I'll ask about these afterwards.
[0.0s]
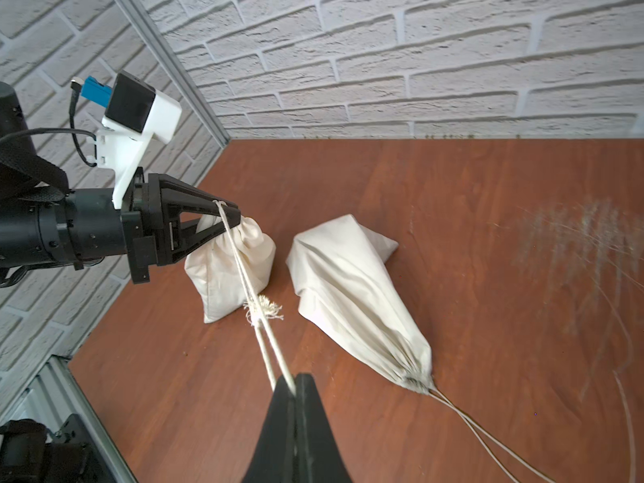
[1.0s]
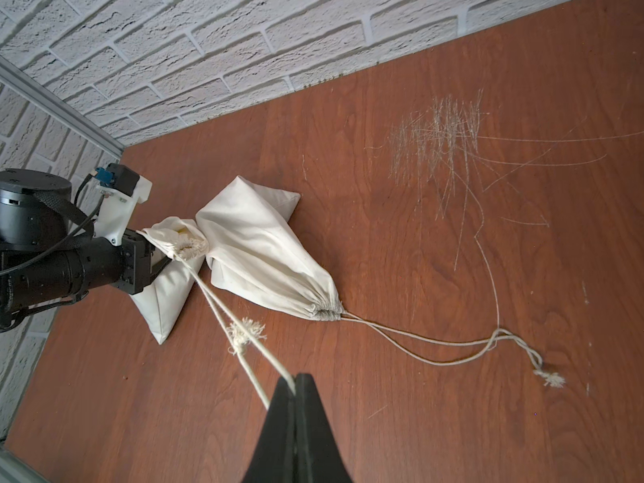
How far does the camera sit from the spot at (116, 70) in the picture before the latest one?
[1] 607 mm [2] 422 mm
[1]
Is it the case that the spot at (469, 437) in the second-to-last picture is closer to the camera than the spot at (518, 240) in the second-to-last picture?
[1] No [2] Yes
[2]
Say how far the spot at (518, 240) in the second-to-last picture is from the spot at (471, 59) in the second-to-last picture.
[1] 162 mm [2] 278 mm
[2]
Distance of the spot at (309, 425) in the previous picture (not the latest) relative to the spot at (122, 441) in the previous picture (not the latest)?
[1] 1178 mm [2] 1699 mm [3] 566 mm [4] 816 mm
[3]
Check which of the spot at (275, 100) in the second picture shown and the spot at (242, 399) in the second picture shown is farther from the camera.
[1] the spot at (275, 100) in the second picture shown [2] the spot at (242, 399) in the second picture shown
[1]
